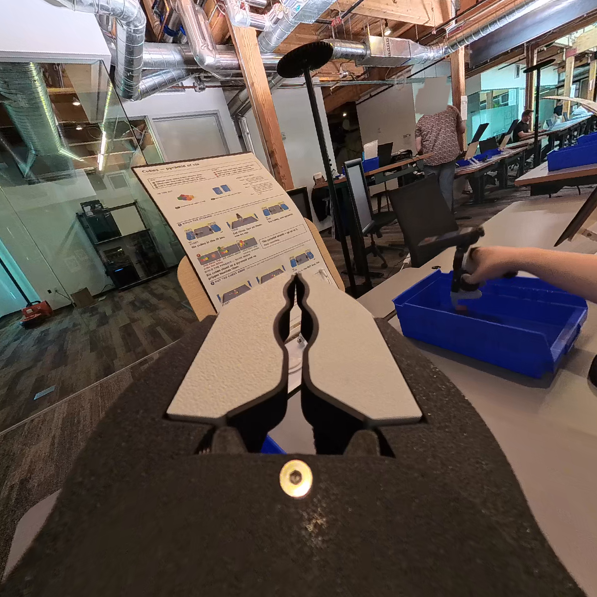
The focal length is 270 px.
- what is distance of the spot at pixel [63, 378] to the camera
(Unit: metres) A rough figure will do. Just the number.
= 2.7
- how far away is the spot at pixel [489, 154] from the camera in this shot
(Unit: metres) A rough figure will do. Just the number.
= 4.5
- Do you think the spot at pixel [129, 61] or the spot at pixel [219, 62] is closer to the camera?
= spot at pixel [129, 61]
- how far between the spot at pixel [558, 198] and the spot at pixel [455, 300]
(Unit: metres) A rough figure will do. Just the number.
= 1.5
